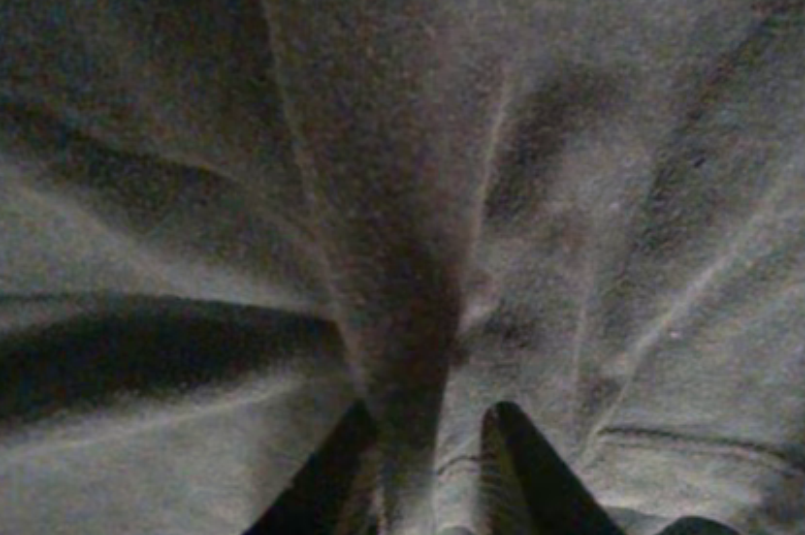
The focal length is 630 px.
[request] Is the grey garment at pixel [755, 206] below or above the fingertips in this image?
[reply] above
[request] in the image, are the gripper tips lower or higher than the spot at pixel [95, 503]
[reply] higher
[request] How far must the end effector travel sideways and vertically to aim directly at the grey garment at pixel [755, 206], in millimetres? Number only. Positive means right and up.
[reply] (+58, +23)
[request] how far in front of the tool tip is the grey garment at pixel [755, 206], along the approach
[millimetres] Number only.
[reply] 32
